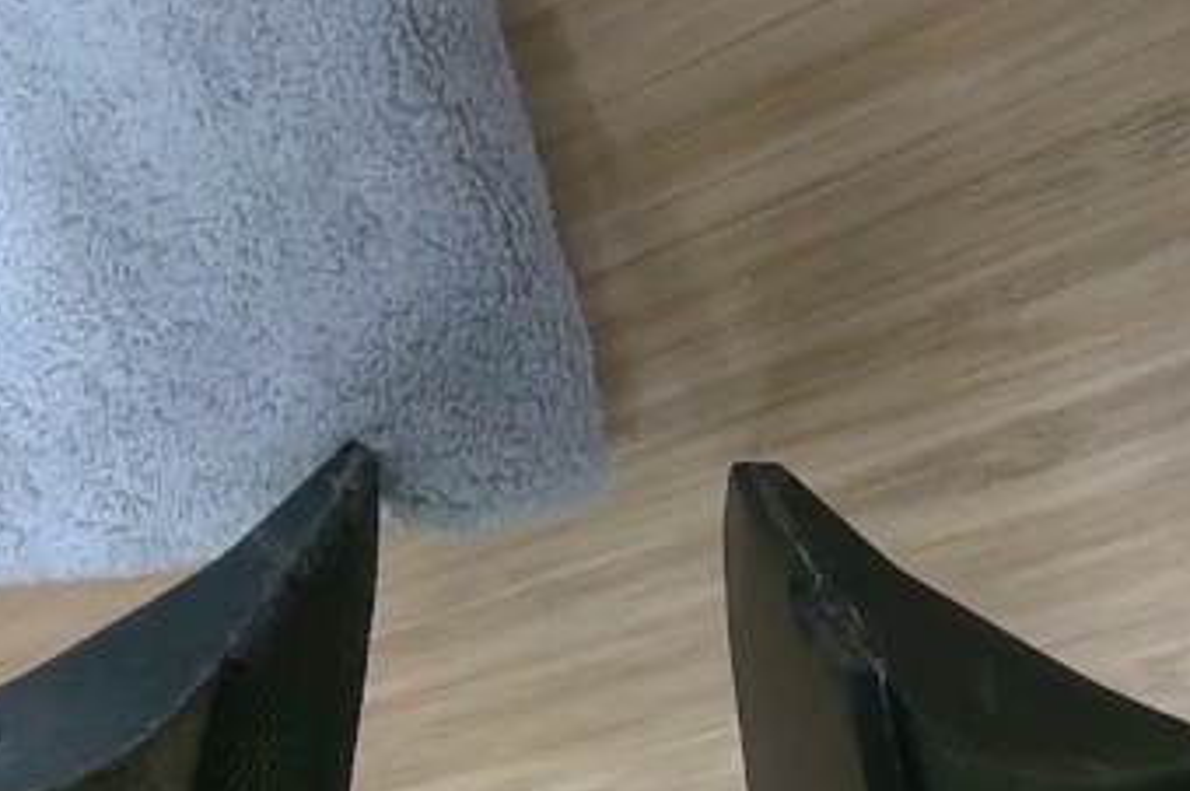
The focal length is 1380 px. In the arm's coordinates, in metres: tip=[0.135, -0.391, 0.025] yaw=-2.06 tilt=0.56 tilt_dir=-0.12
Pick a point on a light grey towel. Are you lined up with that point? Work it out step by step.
Light grey towel: at (1, 148)
Going straight down, the gripper lands at: (570, 479)
Gap right in the image ≈ -0.063 m
Gap up in the image ≈ 0.035 m
Image right, in the arm's axes = (cos(yaw), sin(yaw)) = (cos(-2.06), sin(-2.06)) = (-0.470, -0.883)
Image up, in the arm's axes = (-sin(yaw), cos(yaw)) = (0.883, -0.470)
Move = gap right × image right + gap up × image up = -0.063 × (-0.470, -0.883) + 0.035 × (0.883, -0.470) = (0.061, 0.039) m
New position = tip + move = (0.135, -0.391) + (0.061, 0.039) = (0.196, -0.352) m
Length of the move = √(0.061² + 0.039²) = 0.072 m
Lined up (within 0.02 m)? 0.072 ≥ 0.02, so no
